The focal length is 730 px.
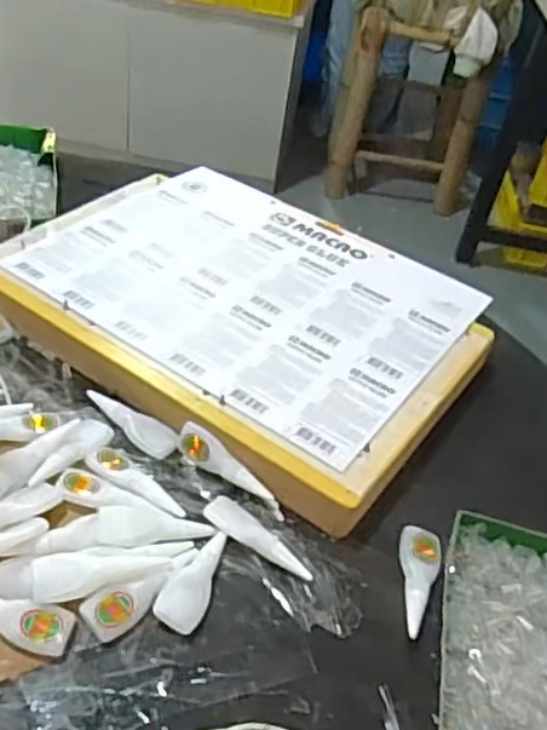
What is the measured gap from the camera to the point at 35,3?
2.187 metres

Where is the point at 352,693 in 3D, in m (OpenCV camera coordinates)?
(0.048, 0.201, 0.454)

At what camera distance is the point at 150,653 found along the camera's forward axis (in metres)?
0.449

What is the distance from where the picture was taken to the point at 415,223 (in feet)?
8.229

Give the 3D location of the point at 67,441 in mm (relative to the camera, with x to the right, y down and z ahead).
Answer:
(-153, 56, 534)

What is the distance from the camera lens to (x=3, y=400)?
22.78 inches

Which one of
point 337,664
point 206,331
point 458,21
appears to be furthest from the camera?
point 458,21

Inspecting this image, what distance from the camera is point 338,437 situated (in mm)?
559

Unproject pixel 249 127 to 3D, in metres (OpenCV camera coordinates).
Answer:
(-0.079, -0.765, 2.370)

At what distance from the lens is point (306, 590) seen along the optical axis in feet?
1.639

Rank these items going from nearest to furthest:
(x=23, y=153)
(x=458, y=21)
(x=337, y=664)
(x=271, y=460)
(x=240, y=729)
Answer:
1. (x=240, y=729)
2. (x=337, y=664)
3. (x=271, y=460)
4. (x=23, y=153)
5. (x=458, y=21)

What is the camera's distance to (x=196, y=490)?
1.774 feet

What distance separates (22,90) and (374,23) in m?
1.136

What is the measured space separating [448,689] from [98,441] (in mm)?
290

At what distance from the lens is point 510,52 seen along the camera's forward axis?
2305 millimetres

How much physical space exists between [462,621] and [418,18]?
2182 mm

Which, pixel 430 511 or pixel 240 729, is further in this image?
pixel 430 511

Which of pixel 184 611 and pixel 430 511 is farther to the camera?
pixel 430 511

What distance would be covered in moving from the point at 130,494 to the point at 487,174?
7.064 feet

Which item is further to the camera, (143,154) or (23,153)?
(143,154)

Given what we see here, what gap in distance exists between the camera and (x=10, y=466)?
1.656ft

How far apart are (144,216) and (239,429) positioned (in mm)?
307

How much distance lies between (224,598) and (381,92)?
2.471 metres
